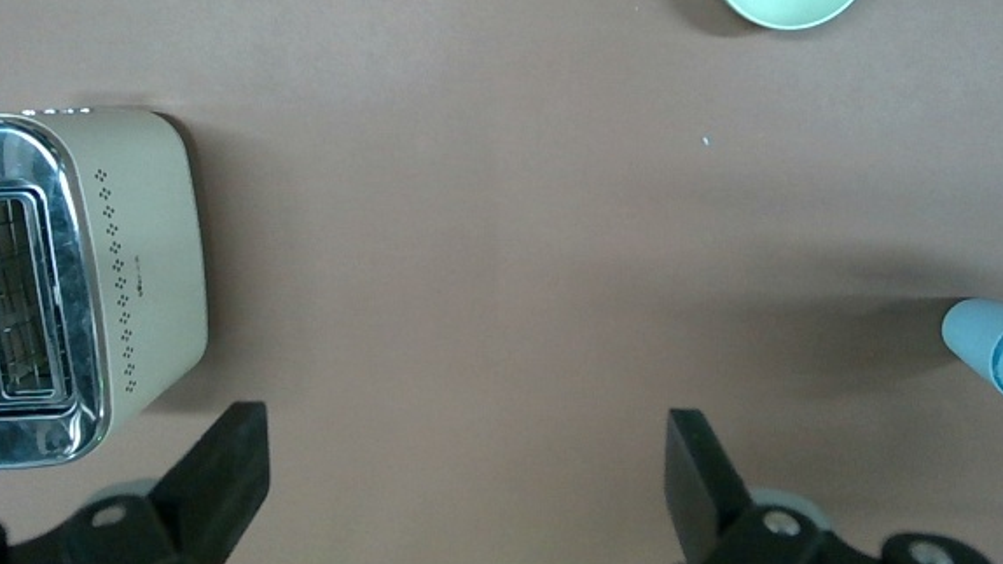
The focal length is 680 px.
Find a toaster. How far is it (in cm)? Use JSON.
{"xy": [76, 278], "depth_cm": 46.1}
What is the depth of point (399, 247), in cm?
63.1
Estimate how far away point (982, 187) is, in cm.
61.4
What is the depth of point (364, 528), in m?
0.671
